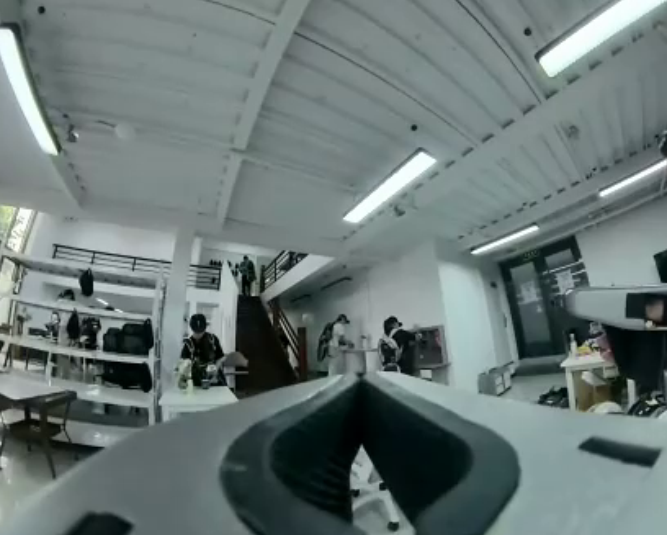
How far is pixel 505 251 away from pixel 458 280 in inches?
80.39

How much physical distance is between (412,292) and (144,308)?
23.185 ft

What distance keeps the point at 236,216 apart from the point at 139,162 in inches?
55.98

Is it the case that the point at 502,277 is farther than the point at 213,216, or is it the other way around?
the point at 502,277

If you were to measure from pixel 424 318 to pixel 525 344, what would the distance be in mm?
3082

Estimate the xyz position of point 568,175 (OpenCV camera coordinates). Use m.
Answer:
(3.313, -1.278, 2.474)

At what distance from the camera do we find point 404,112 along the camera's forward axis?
180.8cm

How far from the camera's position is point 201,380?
2.27 m

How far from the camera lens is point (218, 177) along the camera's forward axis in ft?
8.24

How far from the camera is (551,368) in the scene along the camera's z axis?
3771mm

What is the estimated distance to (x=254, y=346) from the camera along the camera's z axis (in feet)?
19.26

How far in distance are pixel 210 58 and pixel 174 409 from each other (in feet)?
8.18

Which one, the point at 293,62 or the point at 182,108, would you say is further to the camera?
the point at 182,108

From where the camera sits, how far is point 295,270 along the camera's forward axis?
5.92 metres

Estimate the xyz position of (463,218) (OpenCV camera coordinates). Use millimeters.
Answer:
(2119, -795, 3647)

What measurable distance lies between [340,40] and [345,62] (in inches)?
6.91

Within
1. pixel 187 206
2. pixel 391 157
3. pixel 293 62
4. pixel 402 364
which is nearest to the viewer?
pixel 293 62

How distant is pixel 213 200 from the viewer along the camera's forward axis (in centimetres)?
291.7

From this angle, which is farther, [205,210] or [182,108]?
[205,210]

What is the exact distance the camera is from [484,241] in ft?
13.20

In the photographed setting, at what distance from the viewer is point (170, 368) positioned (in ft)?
8.46

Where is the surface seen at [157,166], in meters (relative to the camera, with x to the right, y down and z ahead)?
(-1.888, -1.044, 2.235)

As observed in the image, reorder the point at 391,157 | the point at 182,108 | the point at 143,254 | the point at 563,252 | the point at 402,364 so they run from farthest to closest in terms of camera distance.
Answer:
the point at 143,254
the point at 563,252
the point at 402,364
the point at 391,157
the point at 182,108
